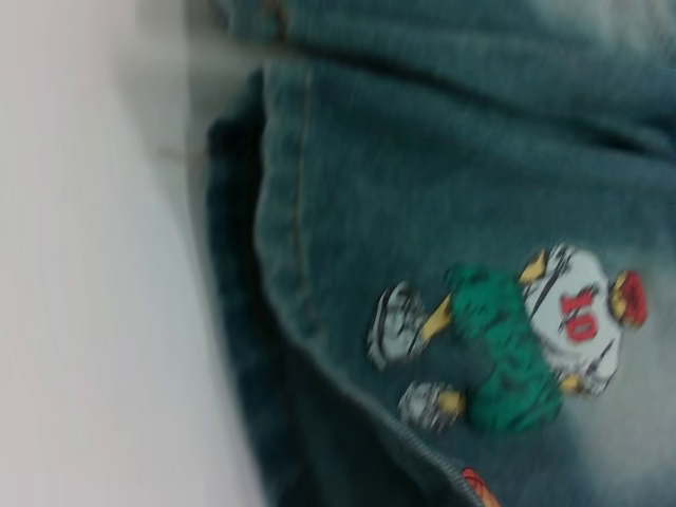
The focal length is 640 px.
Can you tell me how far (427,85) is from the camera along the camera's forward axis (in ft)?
0.672

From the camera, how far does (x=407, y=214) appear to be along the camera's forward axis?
0.203 meters

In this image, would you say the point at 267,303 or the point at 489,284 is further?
the point at 489,284

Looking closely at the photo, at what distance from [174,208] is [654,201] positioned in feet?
0.766

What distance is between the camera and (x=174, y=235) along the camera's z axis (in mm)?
163

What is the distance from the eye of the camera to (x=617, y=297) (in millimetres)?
276

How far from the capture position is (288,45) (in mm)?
186

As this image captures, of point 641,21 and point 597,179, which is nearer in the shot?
point 597,179

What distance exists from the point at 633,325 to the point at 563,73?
116 millimetres

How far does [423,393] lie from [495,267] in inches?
2.35

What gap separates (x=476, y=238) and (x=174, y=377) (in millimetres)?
118

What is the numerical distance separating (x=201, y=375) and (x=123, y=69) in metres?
0.080

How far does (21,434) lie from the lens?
0.443 feet

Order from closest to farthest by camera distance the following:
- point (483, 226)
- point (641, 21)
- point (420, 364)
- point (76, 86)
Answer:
point (76, 86), point (420, 364), point (483, 226), point (641, 21)

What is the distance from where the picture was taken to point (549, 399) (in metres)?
0.213

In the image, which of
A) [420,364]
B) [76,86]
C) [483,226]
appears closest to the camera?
[76,86]

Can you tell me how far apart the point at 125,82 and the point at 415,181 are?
93 millimetres

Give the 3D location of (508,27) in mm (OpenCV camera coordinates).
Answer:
(73, -94, 265)

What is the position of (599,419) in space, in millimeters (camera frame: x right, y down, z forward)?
(102, 62, 246)

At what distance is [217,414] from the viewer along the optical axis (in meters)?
0.160

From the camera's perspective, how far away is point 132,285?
15.4cm

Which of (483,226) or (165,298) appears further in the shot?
(483,226)

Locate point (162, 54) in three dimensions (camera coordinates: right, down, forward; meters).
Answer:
(-0.044, -0.054, 0.171)
